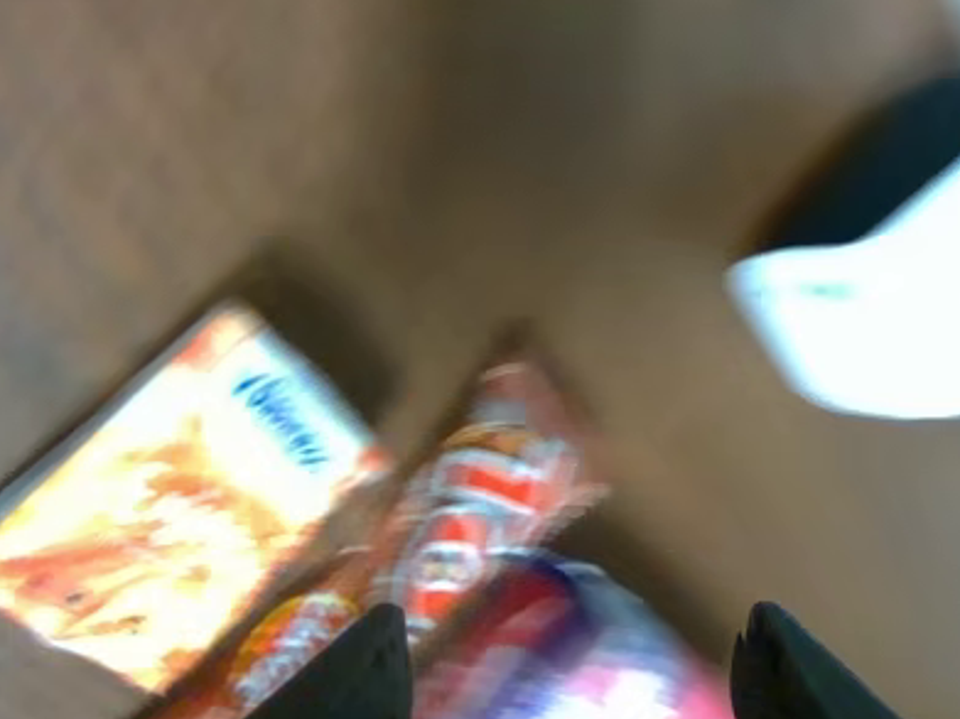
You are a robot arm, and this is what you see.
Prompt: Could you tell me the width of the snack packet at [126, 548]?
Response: 5.4 cm

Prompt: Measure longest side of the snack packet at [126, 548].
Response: 7.7 cm

